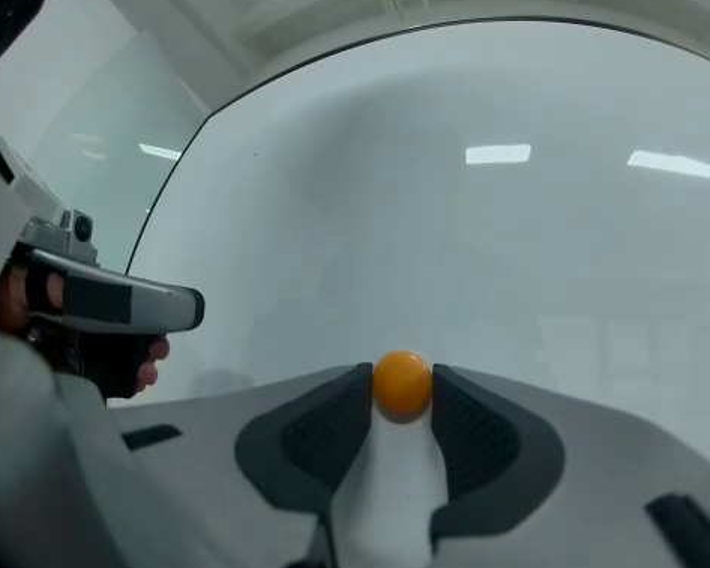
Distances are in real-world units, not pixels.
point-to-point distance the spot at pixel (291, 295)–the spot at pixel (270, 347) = 4 centimetres
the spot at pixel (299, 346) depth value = 16 centimetres
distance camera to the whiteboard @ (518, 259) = 10 centimetres
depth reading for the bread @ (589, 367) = no bread in view
